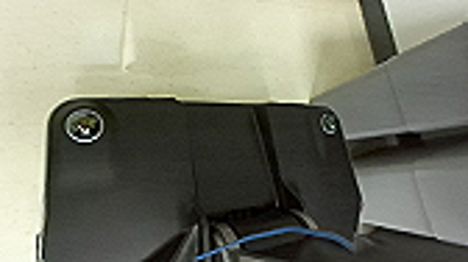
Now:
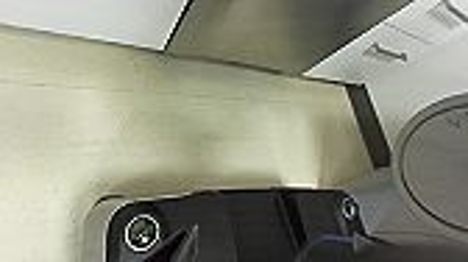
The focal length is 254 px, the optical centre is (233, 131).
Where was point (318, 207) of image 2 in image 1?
[295, 123]
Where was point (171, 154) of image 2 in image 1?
[153, 76]
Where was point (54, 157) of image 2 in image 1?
[31, 73]
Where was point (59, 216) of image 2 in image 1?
[41, 127]
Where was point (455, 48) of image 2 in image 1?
out of view
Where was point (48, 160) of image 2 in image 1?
[26, 75]
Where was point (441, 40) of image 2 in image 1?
out of view
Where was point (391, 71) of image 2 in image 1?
out of view
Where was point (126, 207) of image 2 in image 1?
[70, 102]
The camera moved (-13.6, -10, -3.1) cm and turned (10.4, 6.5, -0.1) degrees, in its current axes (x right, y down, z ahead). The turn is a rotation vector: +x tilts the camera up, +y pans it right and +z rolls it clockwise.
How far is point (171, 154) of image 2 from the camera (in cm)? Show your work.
In image 1: (153, 76)
Lens distortion: small
With the camera's turn undone = (153, 76) rotated by (-10.4, -6.5, 0.1) degrees = (122, 121)
Disparity in x = 122 - 171 = -49 px
Pixels from centre = 122 - 233 = -111 px
Depth = (focal length × move right - pixels from centre × move ahead) / disparity = (254 × (-13.6) - (-111) × (-3.1)) / (-49) = (-3454.4 - 344.1) / (-49) = -3798.5 / (-49) = 77.5 cm
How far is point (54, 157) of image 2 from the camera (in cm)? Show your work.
In image 1: (31, 73)
Lens distortion: small
With the camera's turn undone = (31, 73) rotated by (-10.4, -6.5, 0.1) degrees = (-14, 116)
Disparity in x = -14 - 54 = -68 px
Pixels from centre = -14 - 233 = -247 px
Depth = (focal length × move right - pixels from centre × move ahead) / disparity = (254 × (-13.6) - (-247) × (-3.1)) / (-68) = (-3454.4 - 765.7) / (-68) = -4220.1 / (-68) = 62.1 cm
